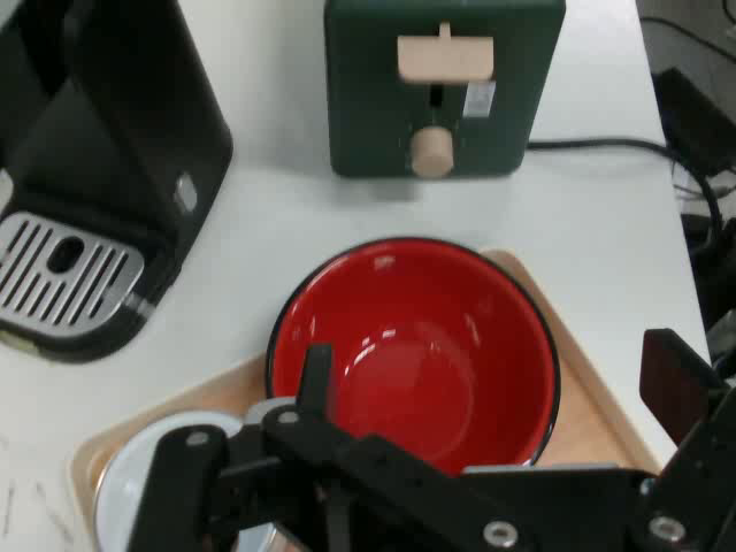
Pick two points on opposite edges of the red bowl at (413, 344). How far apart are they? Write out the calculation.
Actual size ≈ 15.2 cm
Edges: (293, 295), (557, 400)
Apparent size = √((557 - 293)² + (400 - 295)²) = 284 px
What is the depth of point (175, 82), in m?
0.398
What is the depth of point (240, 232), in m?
0.475
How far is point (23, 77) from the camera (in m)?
0.361
